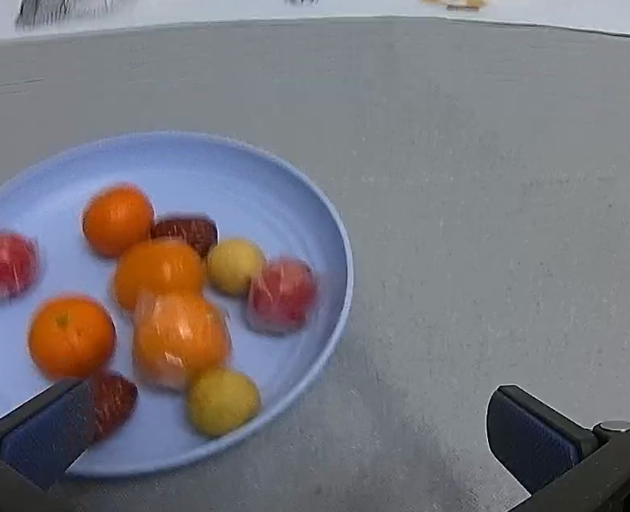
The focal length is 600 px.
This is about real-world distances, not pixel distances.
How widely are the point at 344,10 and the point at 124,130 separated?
8.95 inches

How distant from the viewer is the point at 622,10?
50.8cm

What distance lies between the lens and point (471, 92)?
40.1 cm

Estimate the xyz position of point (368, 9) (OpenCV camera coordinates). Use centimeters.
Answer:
(4.7, -21.2, 49.1)

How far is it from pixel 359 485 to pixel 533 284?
0.133 metres

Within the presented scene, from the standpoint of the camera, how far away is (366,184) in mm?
335

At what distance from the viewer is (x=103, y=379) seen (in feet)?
0.734

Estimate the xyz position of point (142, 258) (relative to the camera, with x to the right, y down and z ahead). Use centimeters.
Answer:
(-7.4, 0.1, 25.3)

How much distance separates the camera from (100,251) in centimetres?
28.6

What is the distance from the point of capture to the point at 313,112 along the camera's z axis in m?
0.384

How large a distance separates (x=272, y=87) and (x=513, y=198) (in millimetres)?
183

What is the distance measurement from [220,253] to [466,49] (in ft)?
0.948

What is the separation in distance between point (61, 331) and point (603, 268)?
0.849 ft

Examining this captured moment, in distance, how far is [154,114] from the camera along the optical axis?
0.386 meters

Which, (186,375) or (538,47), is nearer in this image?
(186,375)

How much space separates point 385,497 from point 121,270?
0.146 metres

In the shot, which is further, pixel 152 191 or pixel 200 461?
pixel 152 191

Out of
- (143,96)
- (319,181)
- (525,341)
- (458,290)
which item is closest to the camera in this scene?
(525,341)

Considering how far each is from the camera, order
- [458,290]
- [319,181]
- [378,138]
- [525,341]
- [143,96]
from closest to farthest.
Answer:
1. [525,341]
2. [458,290]
3. [319,181]
4. [378,138]
5. [143,96]

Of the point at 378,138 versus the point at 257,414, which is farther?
the point at 378,138

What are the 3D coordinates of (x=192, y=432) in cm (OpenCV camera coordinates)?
(-4.7, 6.8, 22.4)

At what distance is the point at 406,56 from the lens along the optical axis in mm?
437

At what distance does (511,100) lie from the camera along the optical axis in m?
0.397
